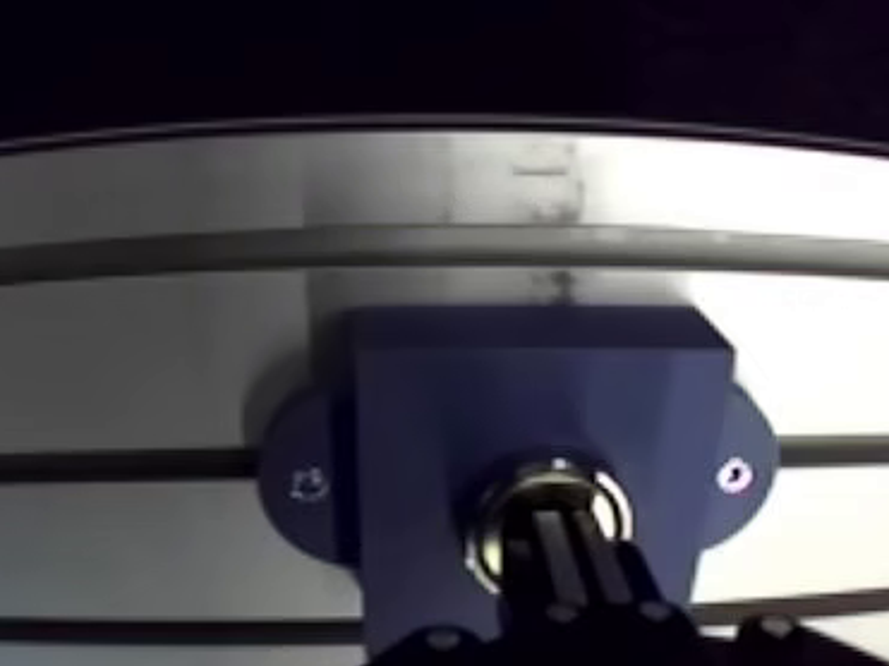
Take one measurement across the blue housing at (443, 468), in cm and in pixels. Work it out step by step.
True size ≈ 11.3 cm
Edges: (262, 500), (760, 413)
Size in pixels = √((760 − 262)² + (500 − 413)²) = 506 px
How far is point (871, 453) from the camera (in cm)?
21.7
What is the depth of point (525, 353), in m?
0.172
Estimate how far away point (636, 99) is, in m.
0.174
